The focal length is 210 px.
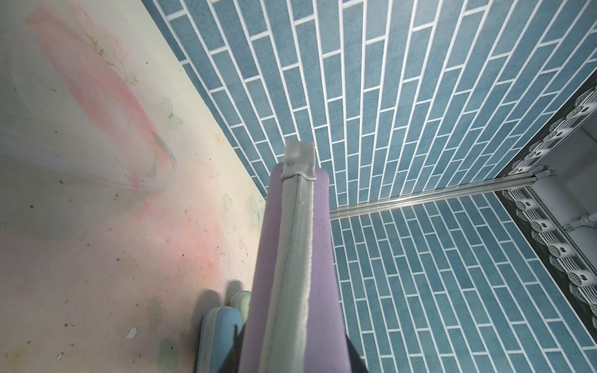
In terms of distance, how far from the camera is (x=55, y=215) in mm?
172

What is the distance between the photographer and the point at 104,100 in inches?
8.97

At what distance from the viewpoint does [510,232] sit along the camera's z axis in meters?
0.695

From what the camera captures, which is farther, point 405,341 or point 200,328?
point 405,341

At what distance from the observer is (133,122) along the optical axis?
0.850 ft

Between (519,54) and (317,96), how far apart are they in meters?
0.401

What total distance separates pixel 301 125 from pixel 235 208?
9.89 inches

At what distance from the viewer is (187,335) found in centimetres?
28.7

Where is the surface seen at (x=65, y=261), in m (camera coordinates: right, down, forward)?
(-0.188, 0.047, 0.173)

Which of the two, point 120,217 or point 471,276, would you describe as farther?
point 471,276

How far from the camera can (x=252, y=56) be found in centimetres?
39.3

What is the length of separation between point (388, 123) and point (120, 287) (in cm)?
59.5

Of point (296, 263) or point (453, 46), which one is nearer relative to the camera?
point (296, 263)

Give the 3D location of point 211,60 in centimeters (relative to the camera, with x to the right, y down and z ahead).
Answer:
(-15.2, -24.7, 39.5)

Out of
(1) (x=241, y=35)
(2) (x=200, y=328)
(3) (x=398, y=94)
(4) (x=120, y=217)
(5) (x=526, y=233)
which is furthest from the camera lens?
(5) (x=526, y=233)

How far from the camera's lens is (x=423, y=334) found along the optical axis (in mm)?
625

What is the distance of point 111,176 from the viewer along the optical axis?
8.74 inches

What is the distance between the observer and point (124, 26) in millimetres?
270

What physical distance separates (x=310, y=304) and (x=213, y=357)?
288mm

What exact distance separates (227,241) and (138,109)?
0.257 meters

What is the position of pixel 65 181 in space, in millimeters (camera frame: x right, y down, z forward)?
(-197, -16, 183)

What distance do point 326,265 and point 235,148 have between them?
0.539 m

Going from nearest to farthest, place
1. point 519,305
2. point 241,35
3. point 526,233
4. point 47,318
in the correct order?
1. point 47,318
2. point 241,35
3. point 519,305
4. point 526,233
